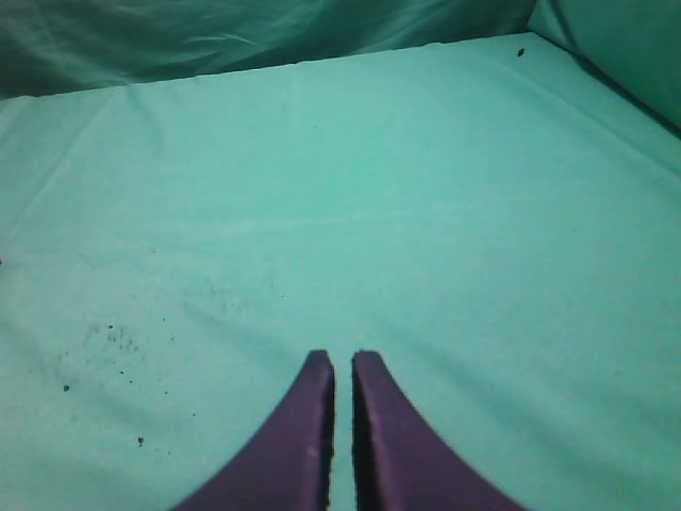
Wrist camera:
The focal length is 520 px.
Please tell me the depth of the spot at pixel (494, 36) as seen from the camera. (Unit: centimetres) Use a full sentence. The spot at pixel (494, 36) lies at roughly 69.4 cm from the camera.
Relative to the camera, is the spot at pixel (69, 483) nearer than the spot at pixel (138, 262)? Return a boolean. True
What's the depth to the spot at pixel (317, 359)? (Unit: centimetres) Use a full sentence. The spot at pixel (317, 359) is at a depth of 10.9 cm.
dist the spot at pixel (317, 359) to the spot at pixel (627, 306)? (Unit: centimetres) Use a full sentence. The distance from the spot at pixel (317, 359) to the spot at pixel (627, 306) is 25.2 cm.
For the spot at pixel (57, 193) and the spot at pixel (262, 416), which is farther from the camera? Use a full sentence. From the camera's viewpoint, the farther of the spot at pixel (57, 193) and the spot at pixel (262, 416) is the spot at pixel (57, 193).
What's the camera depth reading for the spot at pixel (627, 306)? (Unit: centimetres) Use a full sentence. The distance from the camera to the spot at pixel (627, 306) is 29.8 cm.
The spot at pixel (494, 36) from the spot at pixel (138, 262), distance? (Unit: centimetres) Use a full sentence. A string stretched from the spot at pixel (494, 36) to the spot at pixel (138, 262) would measure 54.5 cm.
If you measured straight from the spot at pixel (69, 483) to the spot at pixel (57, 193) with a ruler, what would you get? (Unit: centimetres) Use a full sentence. The segment joining the spot at pixel (69, 483) and the spot at pixel (57, 193) has a length of 31.0 cm.
